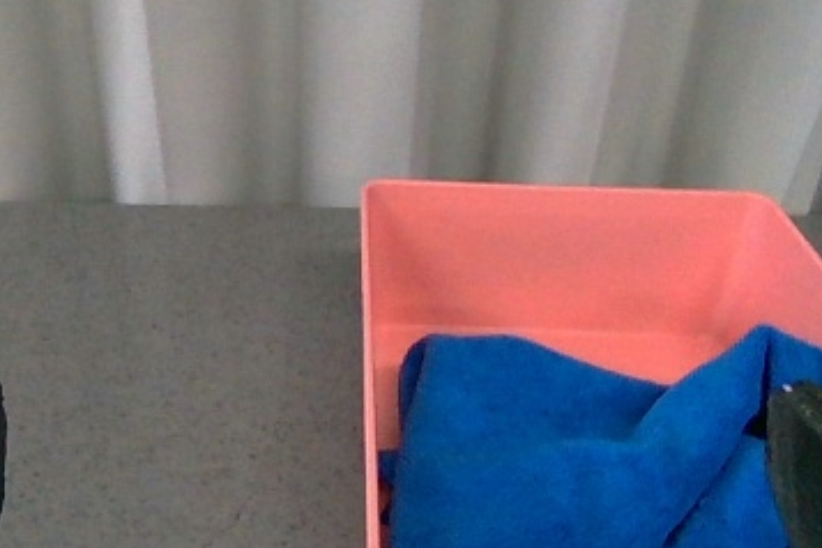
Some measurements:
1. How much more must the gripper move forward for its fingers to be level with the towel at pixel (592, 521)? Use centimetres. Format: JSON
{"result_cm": 18.5}
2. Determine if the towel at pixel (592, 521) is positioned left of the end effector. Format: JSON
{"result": false}
